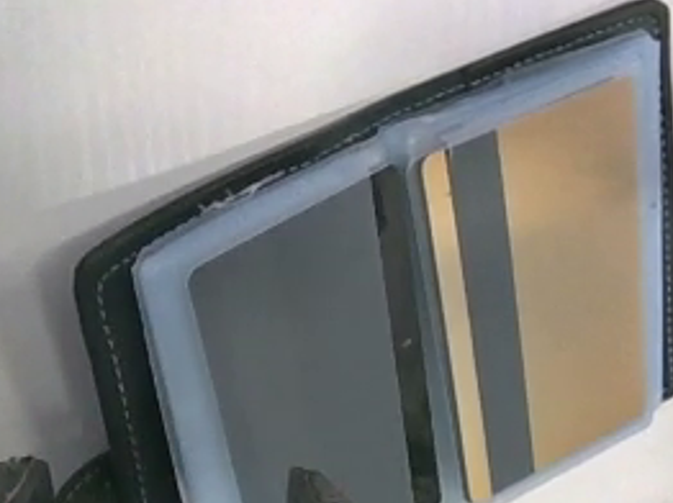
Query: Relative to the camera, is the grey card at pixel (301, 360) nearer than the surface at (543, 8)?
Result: Yes.
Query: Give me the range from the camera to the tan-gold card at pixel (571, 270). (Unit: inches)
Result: 9.2 inches or so.
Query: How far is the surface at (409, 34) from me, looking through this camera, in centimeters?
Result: 20.7 centimeters or so.
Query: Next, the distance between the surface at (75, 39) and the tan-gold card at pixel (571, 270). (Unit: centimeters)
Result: It comes to 12.4 centimeters.
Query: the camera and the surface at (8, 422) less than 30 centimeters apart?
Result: Yes.
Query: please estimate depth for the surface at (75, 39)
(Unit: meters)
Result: That's 0.165 meters.
